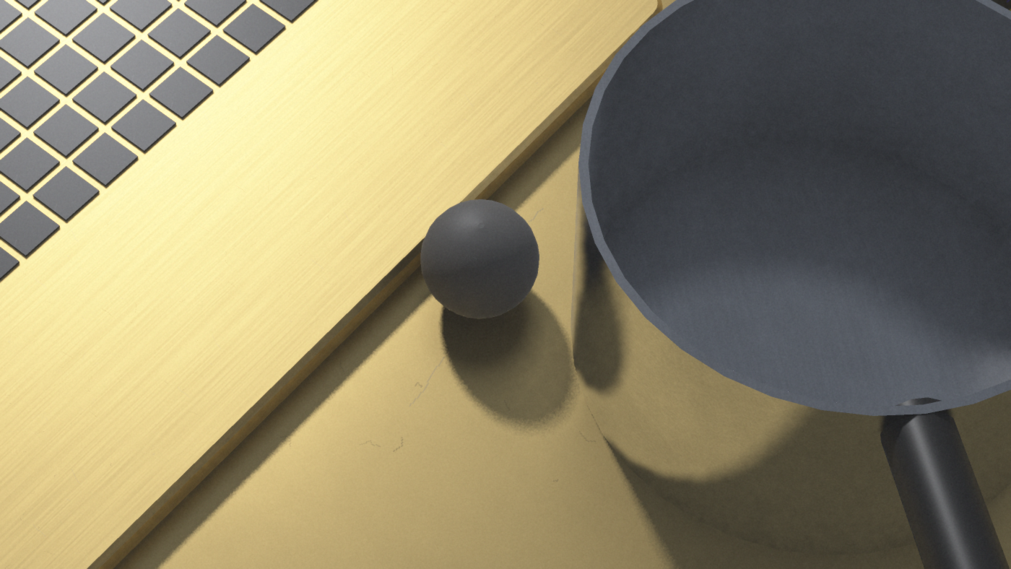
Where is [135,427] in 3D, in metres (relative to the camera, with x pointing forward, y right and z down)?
(0.753, -0.119, 0.046)

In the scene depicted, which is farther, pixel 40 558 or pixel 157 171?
pixel 157 171

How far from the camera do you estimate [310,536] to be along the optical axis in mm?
747

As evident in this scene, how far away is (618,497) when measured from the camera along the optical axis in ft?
2.485

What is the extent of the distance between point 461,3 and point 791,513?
0.239 m

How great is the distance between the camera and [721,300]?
795 mm

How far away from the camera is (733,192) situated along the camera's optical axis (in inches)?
32.26

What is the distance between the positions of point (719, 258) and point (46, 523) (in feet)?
0.799

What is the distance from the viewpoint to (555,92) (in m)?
0.831

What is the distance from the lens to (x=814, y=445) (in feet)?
2.252

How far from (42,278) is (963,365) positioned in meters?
0.310

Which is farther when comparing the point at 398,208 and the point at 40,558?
the point at 398,208

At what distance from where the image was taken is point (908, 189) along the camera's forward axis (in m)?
0.822

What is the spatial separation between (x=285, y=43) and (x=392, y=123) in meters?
0.052

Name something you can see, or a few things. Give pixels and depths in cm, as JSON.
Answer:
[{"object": "ball", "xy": [479, 258], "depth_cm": 76.2}]

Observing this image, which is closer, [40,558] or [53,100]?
[40,558]

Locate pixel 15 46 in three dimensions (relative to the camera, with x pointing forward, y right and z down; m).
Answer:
(0.834, -0.175, -0.085)

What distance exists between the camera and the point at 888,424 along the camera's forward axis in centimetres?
67.2
